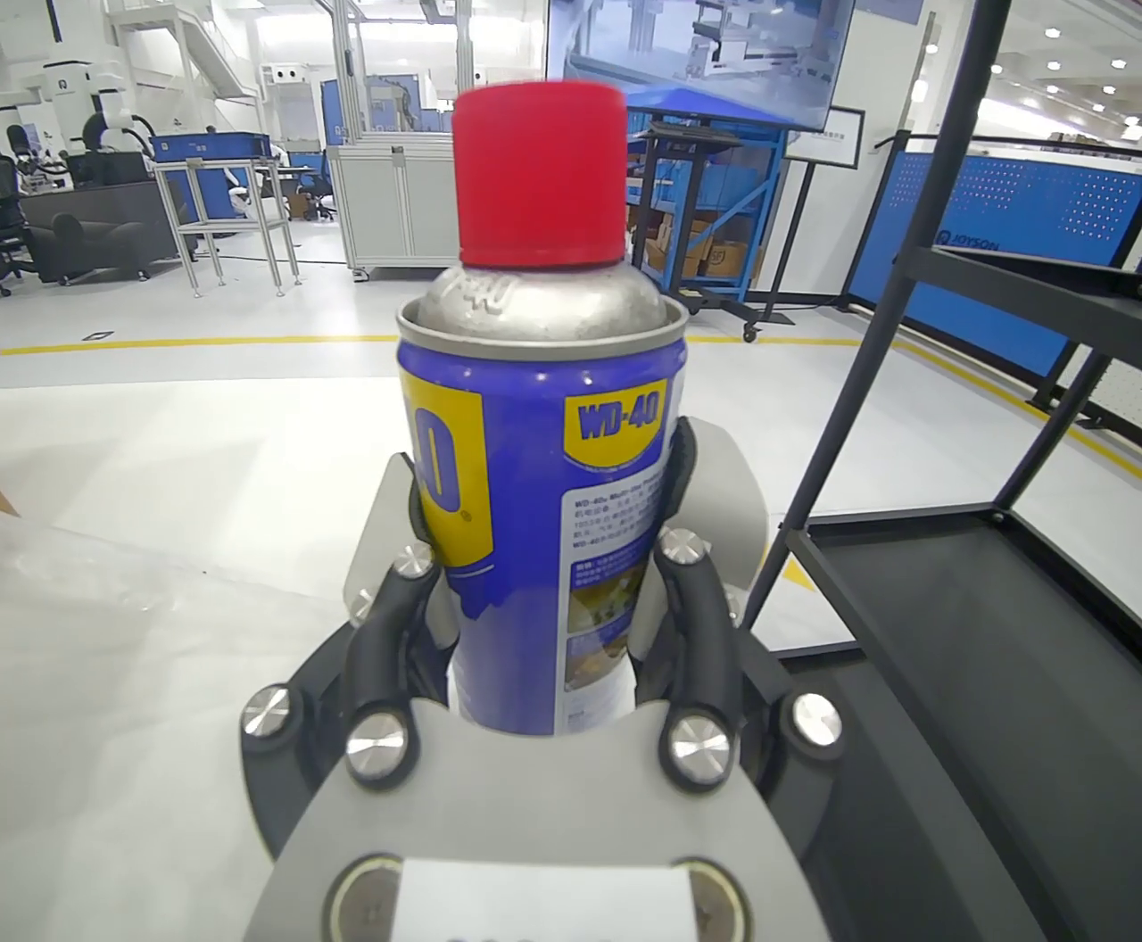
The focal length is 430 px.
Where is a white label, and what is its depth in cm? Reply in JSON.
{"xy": [446, 901], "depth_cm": 4.3}
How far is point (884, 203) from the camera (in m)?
2.41
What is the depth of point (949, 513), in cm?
60.4
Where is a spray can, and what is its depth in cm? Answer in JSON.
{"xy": [541, 358], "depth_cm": 7.2}
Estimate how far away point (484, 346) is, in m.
0.07
